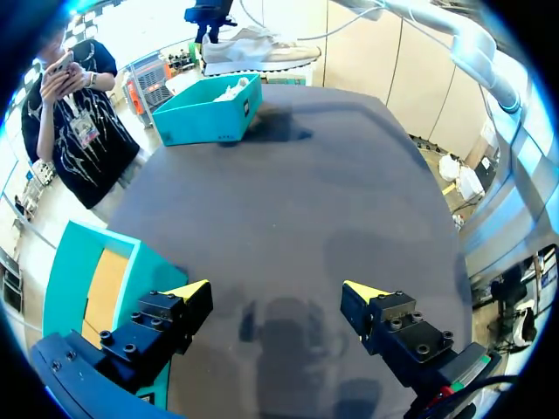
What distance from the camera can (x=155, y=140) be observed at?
2.126 metres

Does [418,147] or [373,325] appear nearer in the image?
[373,325]

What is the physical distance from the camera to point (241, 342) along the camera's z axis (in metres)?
0.232

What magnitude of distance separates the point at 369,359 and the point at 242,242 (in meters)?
0.312

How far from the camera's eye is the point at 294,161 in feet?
1.517

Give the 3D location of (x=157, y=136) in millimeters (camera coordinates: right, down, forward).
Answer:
(-1815, -1158, 2180)

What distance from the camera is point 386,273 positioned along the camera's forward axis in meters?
0.288

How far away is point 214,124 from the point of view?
47.4 centimetres

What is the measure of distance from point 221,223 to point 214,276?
0.109 meters

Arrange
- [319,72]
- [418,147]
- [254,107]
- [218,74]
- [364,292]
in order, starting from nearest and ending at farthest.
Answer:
[364,292] → [218,74] → [254,107] → [319,72] → [418,147]

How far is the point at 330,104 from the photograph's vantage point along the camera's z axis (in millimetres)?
706

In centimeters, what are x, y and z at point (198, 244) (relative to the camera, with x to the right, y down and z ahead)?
(-15.4, 6.1, 33.2)

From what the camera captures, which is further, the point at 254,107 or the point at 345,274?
the point at 254,107

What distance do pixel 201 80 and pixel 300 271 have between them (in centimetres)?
88.2

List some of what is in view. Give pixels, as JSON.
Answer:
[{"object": "shoe", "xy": [258, 49]}]

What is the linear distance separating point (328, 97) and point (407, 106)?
1729 mm

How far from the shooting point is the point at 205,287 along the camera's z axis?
0.103 metres

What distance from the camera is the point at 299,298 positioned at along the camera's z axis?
10.77 inches
